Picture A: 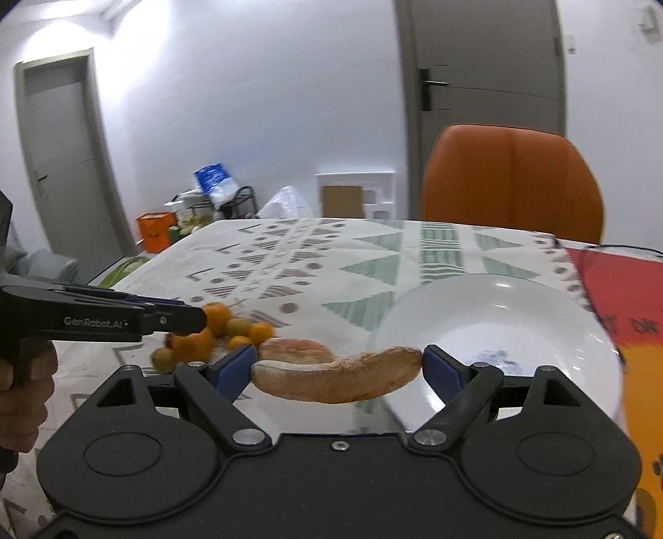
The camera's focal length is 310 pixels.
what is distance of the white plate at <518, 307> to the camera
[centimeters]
26.8 cm
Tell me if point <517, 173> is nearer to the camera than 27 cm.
no
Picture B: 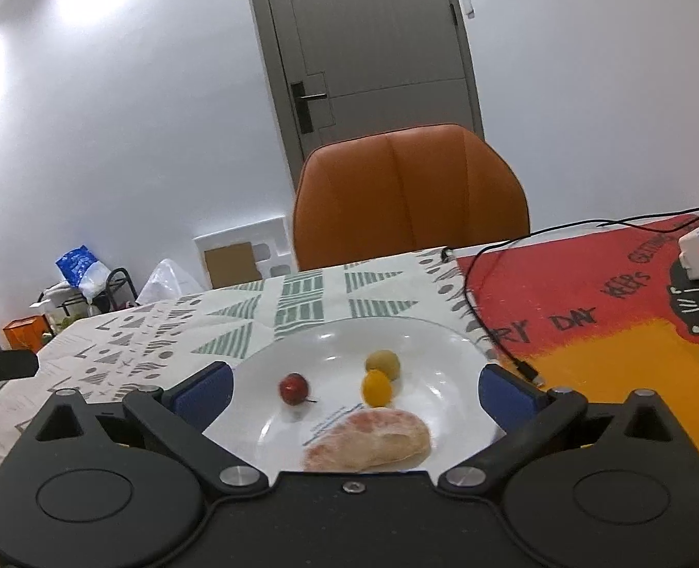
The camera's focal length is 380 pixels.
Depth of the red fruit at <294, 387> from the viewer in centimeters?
29.4 cm
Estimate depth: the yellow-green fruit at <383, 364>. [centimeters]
29.8 cm
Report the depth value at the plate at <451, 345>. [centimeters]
28.4 cm
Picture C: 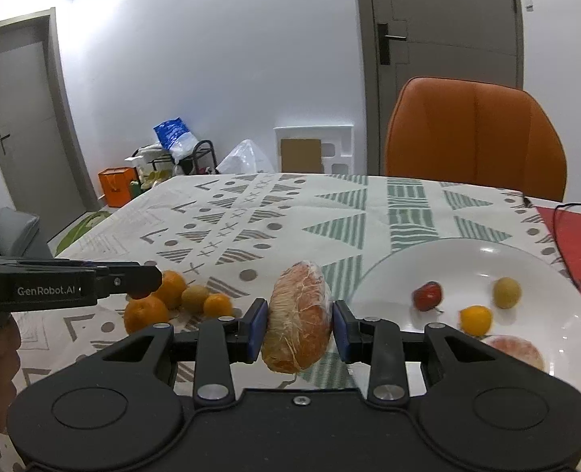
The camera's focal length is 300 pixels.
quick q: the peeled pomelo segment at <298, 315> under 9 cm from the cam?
no
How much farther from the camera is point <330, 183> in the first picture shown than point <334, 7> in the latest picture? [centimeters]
52.1 cm
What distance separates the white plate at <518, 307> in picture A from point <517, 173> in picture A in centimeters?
54.9 cm
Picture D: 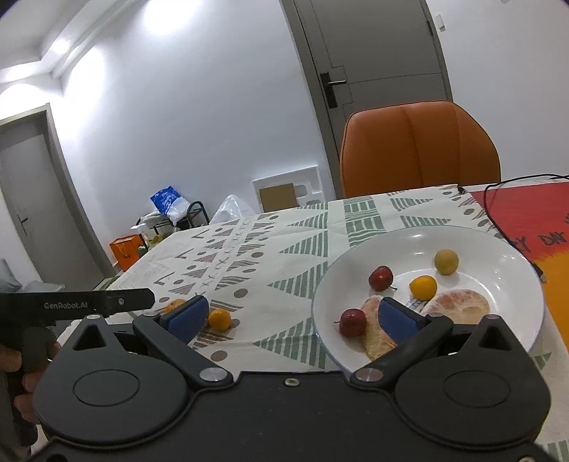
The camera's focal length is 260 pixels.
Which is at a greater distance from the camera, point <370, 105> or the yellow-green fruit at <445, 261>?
point <370, 105>
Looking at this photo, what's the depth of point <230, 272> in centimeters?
37.8 cm
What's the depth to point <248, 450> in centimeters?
3.5 cm
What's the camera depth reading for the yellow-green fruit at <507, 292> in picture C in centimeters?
20.1 cm
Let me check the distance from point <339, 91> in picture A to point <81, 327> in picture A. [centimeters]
174.7 cm
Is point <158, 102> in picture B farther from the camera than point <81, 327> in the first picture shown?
yes
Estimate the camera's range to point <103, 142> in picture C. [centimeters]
225.3 cm
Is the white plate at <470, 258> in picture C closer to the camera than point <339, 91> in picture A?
yes
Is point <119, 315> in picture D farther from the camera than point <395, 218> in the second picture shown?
no
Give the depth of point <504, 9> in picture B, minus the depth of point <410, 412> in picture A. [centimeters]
80.4 cm
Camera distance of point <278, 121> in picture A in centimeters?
169.8 cm
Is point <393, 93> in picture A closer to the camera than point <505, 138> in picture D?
no
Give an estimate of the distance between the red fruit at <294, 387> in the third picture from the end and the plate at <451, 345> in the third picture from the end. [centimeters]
12.6 cm
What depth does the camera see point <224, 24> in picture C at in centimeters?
145.8 cm
